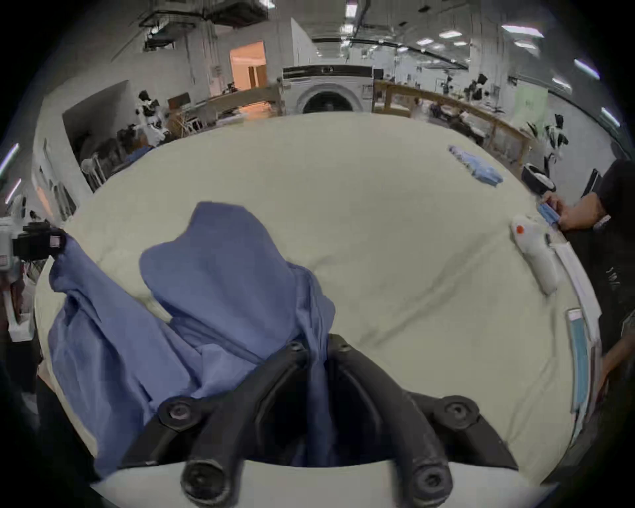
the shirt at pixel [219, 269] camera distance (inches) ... 5.3
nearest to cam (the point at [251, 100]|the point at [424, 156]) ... point at [424, 156]
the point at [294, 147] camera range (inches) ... 14.3
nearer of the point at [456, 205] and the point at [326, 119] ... point at [456, 205]
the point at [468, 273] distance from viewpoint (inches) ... 5.9
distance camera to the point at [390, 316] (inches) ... 5.3
